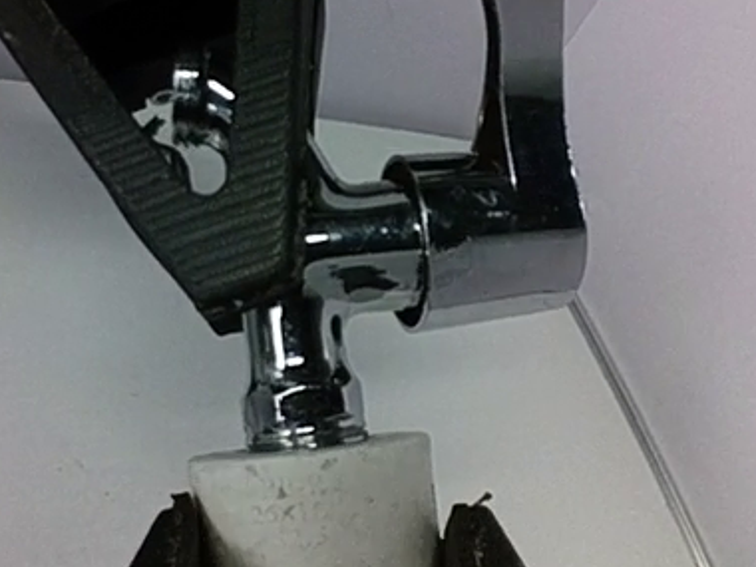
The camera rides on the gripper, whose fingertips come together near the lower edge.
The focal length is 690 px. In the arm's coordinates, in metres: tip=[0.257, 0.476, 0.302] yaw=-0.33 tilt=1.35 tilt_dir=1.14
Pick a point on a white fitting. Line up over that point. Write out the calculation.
White fitting: at (307, 536)
Going straight down, the gripper lands at: (337, 541)
Gap right in the picture ≈ -0.009 m
Gap up in the picture ≈ -0.004 m
Picture right, in the arm's axes = (cos(yaw), sin(yaw)) = (cos(-0.33), sin(-0.33)) = (0.946, -0.324)
Picture up, in the arm's axes = (-sin(yaw), cos(yaw)) = (0.324, 0.946)
Move = gap right × picture right + gap up × picture up = -0.009 × (0.946, -0.324) + (-0.004) × (0.324, 0.946) = (-0.010, -0.001) m
Target = tip + move = (0.257, 0.476) + (-0.010, -0.001) = (0.247, 0.475) m
Distance to move = √((-0.010)² + (-0.001)²) = 0.010 m
Already lined up (within 0.02 m)? 0.010 < 0.02, so yes
